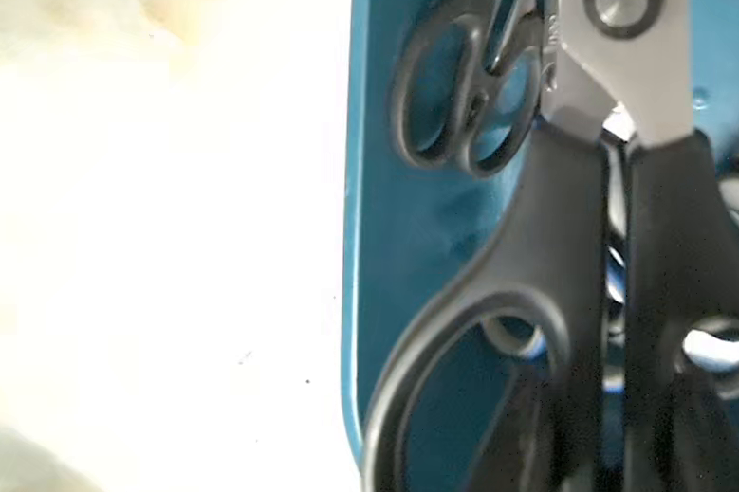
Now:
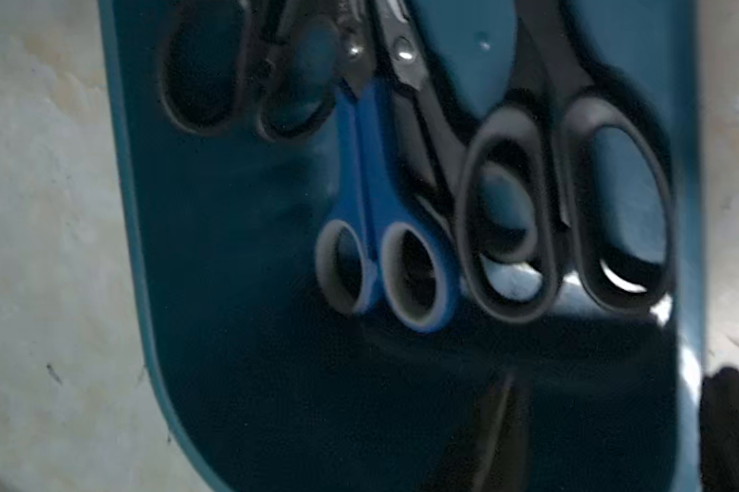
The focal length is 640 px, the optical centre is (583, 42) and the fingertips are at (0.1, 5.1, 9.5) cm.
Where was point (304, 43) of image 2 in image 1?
[510, 74]
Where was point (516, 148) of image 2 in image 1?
out of view
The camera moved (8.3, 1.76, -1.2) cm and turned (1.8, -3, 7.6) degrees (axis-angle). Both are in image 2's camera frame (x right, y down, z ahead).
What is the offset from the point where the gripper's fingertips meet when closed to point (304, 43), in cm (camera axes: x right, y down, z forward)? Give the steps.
Same point in image 1: (510, 74)
Lens distortion: small
Corrected for the turn = (510, 74) rotated by (-1.8, 3, -7.6) degrees = (550, 101)
Disparity in x = 550 − 304 = 246 px
Pixels from centre = 550 − 583 = -33 px
Depth = (focal length × move right − pixels from centre × move ahead) / disparity = (640 × 8.3 − (-33) × (-1.2)) / 246 = (5312 − 39.6) / 246 = 5272.4 / 246 = 21.4 cm
Right of the camera = (x − centre x) × depth / focal length = (304 − 583) × 21.4 / 640 = -9.3 cm
Down from the camera = (y − centre y) × depth / focal length = (43 − 42) × 21.4 / 640 = 0.0 cm
From the fingertips = (right, down, depth) − fingertips = (-9.3, 0.0, 21.4) − (0.1, 5.1, 9.5) = (-9.4, -5.1, 11.9) cm
Between the fingers? no
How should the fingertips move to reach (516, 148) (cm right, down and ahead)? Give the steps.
Same point in image 1: out of view, so can't triangulate
Depth by eye ≈ 20.8 cm
Right of the camera ≈ -2.2 cm
Down from the camera ≈ 3.2 cm
From the fingertips = (right, down, depth) − fingertips = (-2.2, 3.2, 20.8) − (0.1, 5.1, 9.5) = (-2.3, -1.9, 11.3) cm
Between the fingers? no
